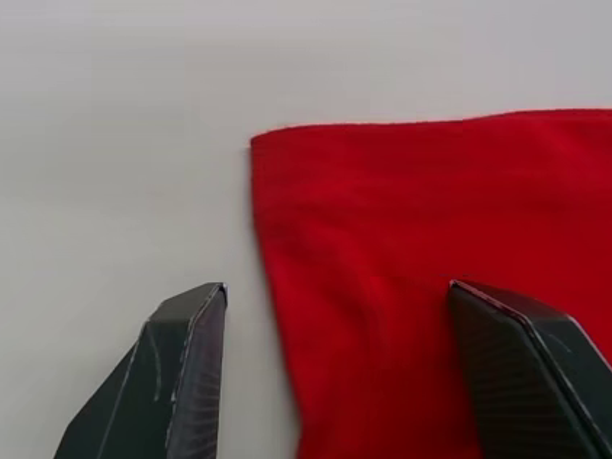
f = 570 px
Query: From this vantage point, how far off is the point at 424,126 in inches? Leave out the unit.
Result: 4.9
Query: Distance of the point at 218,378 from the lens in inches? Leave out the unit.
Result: 3.3
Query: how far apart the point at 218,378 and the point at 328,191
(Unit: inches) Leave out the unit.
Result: 1.8
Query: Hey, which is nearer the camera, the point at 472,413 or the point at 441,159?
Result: point at 472,413
